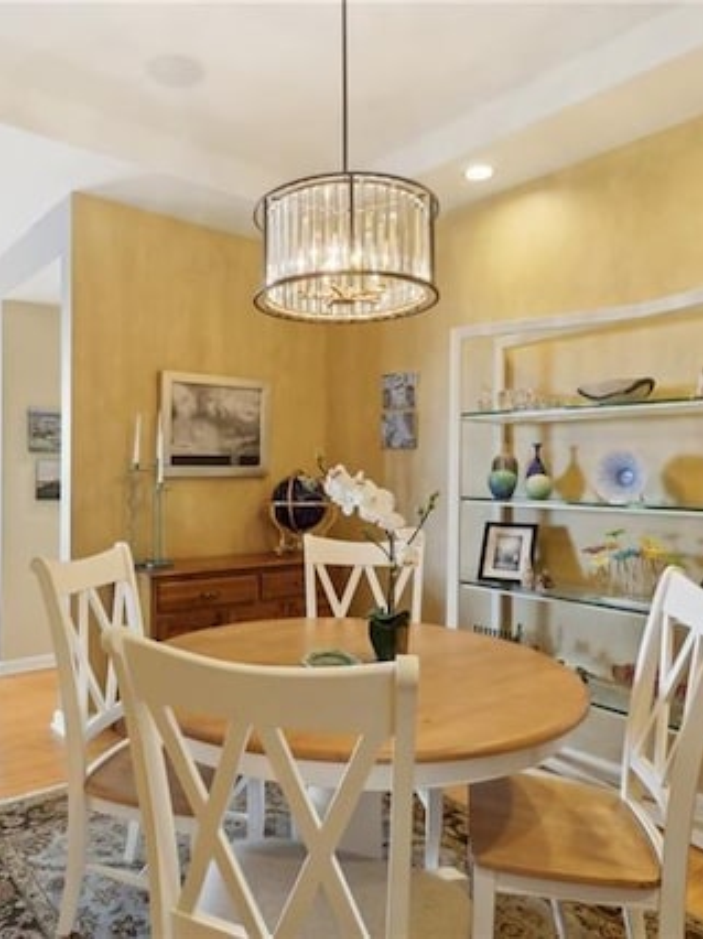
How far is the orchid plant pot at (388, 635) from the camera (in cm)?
173.6
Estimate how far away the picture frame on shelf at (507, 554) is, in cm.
298.8
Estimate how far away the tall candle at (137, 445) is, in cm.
345.7
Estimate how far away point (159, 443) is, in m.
3.451
